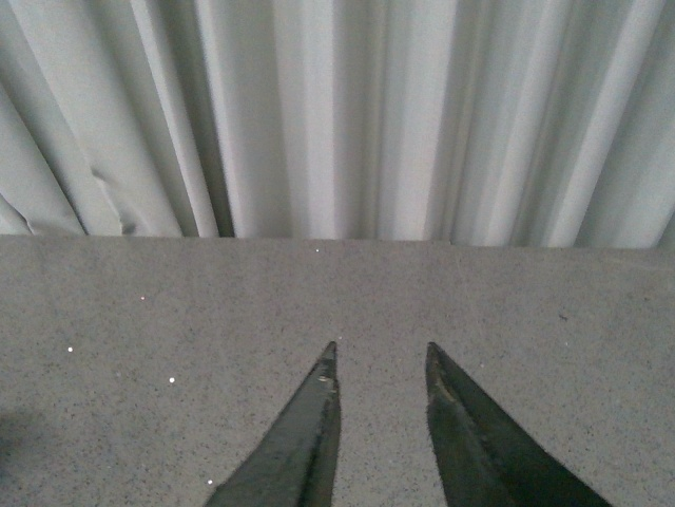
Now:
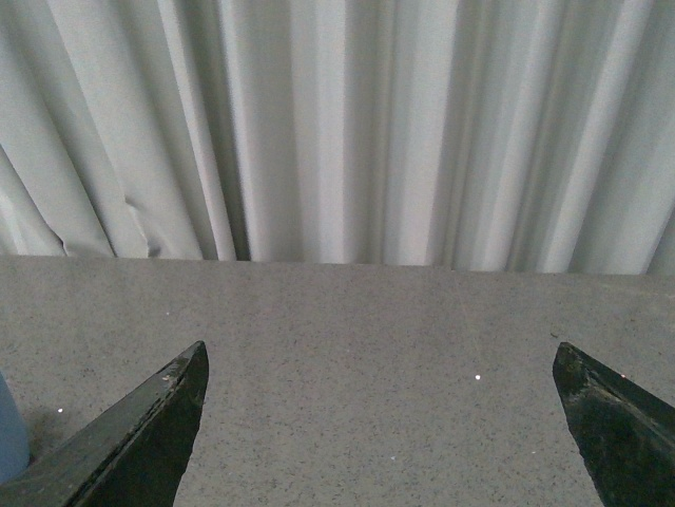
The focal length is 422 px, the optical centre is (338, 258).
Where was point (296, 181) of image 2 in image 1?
[282, 149]
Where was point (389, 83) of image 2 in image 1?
[384, 36]
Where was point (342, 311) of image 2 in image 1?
[333, 292]
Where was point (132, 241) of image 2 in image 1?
[103, 217]
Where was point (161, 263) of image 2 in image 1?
[136, 241]
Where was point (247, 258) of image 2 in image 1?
[230, 232]
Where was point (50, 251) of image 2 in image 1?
[12, 230]
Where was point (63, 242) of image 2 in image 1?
[27, 219]
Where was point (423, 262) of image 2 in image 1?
[421, 236]
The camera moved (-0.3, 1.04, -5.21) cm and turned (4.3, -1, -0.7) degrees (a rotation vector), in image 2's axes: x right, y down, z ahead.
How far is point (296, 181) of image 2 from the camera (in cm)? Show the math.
Same point in image 1: (282, 149)
Lens distortion: small
Corrected for the turn = (282, 149) rotated by (-4.3, 1, 0.7) degrees = (291, 182)
Disparity in x = 291 − 296 = -5 px, too small to triangulate
Depth ≈ 67.1 cm
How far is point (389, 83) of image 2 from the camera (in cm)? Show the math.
Same point in image 1: (384, 36)
Lens distortion: small
Corrected for the turn = (384, 36) rotated by (-4.3, 1, 0.7) degrees = (392, 75)
Disparity in y = 75 − 83 = -8 px, too small to triangulate
Depth ≈ 58.8 cm
